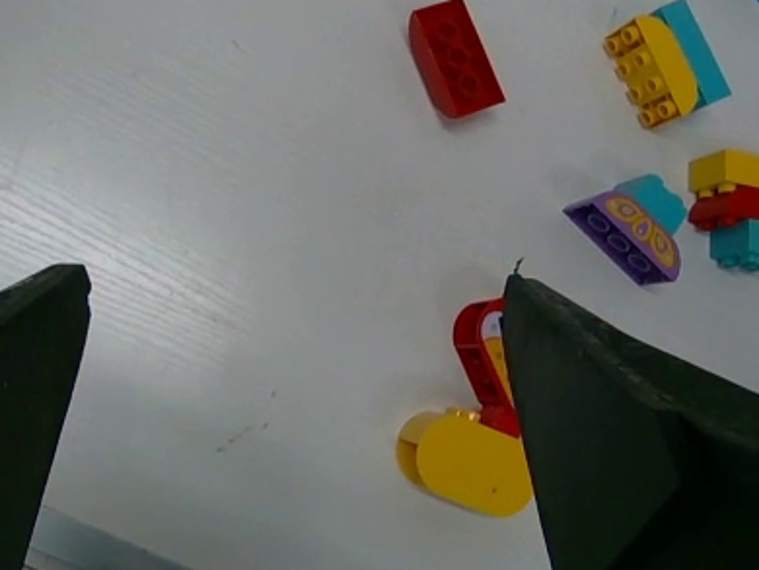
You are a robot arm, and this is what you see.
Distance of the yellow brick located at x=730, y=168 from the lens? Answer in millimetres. 430
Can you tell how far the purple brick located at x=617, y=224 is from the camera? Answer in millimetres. 406
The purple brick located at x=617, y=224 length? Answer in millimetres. 62
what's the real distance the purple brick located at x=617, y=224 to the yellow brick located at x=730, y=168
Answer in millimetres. 84
